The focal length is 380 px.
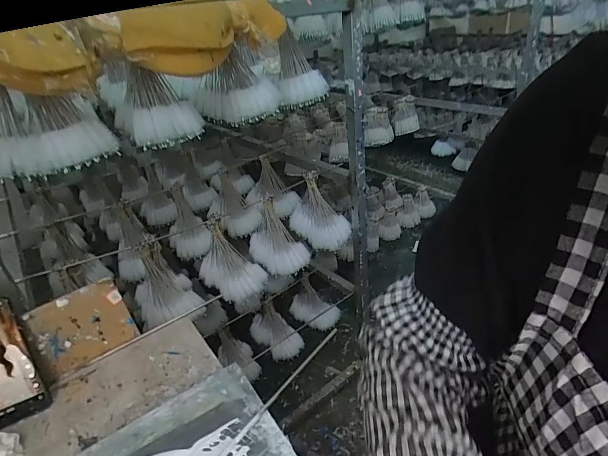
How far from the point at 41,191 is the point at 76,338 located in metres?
0.630

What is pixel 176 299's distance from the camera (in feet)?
2.638

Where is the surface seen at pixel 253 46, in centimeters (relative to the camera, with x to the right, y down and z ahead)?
(-8.3, -30.5, 63.6)

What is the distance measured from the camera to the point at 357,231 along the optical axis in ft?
3.293

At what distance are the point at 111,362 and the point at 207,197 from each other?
2.495 ft

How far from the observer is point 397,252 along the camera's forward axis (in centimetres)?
182.9

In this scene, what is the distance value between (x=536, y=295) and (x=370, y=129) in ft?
3.884

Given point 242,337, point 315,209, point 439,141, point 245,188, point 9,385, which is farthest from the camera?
point 439,141

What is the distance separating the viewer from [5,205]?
39.62 inches

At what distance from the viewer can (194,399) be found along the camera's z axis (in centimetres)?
50.0

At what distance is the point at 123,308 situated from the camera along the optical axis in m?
0.589

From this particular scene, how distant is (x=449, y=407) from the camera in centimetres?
32.0

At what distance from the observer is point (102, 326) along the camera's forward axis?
0.578 m

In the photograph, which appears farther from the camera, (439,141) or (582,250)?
(439,141)

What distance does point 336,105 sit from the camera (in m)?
1.522

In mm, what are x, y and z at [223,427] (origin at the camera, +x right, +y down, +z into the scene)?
(-97, 241, 462)

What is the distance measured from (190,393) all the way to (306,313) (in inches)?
32.51

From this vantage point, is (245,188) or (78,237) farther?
(245,188)

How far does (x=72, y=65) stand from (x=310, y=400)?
1.053 m

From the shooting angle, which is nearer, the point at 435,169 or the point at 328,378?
the point at 328,378

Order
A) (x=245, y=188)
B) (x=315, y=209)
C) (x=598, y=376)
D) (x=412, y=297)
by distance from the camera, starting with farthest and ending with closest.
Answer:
(x=245, y=188) > (x=315, y=209) > (x=412, y=297) > (x=598, y=376)

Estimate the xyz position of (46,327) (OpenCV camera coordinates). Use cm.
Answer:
(-35.2, 13.6, 53.5)

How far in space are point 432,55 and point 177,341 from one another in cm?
205.8
